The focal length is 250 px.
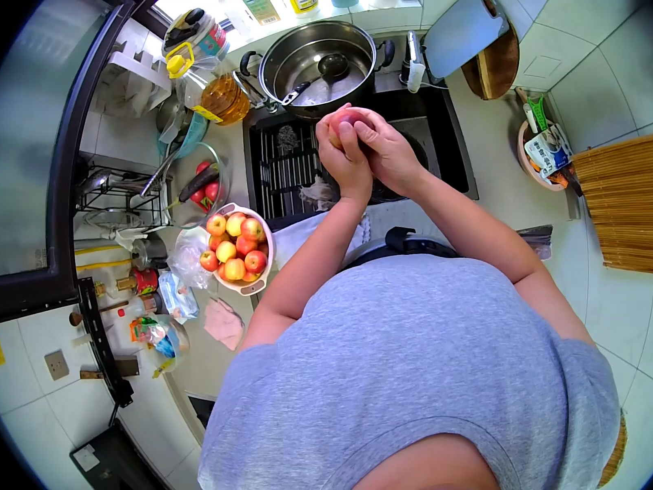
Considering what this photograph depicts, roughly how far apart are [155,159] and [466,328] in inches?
38.59

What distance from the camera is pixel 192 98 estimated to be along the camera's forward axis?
2.003ft

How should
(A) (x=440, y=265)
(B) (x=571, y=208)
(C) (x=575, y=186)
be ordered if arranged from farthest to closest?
1. (B) (x=571, y=208)
2. (C) (x=575, y=186)
3. (A) (x=440, y=265)

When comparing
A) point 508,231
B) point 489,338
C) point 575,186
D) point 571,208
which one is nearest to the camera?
point 489,338

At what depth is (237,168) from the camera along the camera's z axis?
29.46 inches

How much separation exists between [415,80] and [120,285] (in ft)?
3.503

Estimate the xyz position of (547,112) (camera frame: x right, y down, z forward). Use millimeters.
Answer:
(691, -426, 471)

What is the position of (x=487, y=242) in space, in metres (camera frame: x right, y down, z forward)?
(0.221, -0.003, 0.294)

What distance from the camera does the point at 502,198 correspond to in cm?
60.5

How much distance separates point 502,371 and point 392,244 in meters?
0.261

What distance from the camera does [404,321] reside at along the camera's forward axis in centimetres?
20.2

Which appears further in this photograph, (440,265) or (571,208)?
(571,208)

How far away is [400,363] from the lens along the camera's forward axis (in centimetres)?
17.6

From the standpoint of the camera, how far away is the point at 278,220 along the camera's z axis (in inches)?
30.99

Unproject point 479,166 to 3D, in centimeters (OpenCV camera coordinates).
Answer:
(43.5, -22.7, 59.3)

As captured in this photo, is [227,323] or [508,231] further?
[227,323]

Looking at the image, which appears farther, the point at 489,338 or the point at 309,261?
the point at 309,261

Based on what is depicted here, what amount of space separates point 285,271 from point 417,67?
1.532 feet

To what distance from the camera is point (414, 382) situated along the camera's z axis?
0.162 m

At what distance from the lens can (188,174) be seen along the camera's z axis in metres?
0.785

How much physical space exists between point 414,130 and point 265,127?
53.3cm

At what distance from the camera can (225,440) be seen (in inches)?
5.92

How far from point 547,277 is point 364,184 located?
0.974 ft
